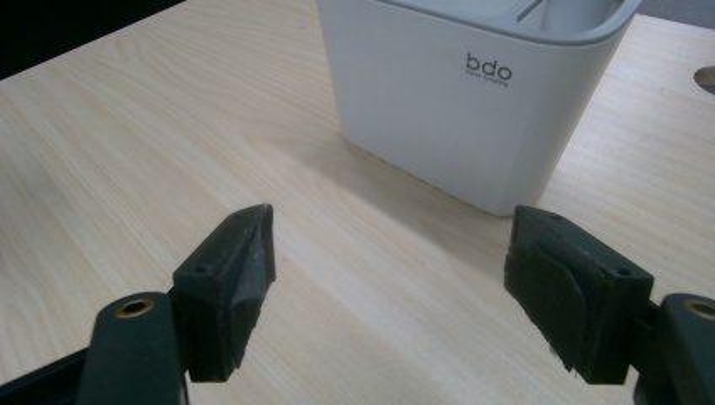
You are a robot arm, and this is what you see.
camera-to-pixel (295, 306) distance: 19.5 cm
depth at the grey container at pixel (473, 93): 16.6 cm
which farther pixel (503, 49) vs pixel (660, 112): pixel (660, 112)
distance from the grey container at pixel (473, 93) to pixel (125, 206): 23.2 cm
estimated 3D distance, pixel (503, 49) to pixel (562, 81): 2.6 cm
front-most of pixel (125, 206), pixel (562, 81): pixel (562, 81)
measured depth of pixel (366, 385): 16.9 cm
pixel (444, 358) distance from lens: 17.3 cm
